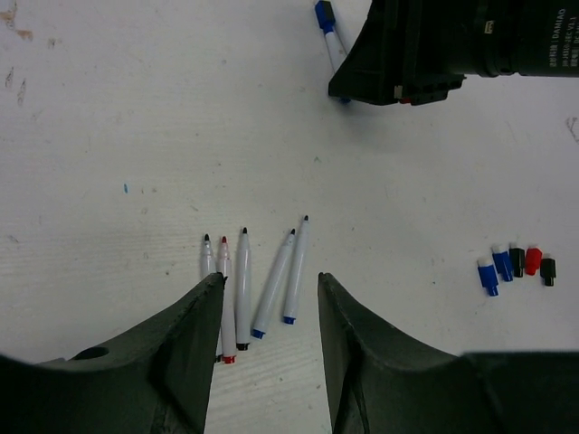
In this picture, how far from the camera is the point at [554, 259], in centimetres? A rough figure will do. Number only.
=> 43
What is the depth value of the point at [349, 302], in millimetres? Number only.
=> 108
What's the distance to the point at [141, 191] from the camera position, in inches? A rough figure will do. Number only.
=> 10
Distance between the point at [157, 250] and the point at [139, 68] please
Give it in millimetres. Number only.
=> 136
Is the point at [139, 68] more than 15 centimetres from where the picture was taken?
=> yes
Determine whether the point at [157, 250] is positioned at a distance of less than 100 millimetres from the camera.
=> no
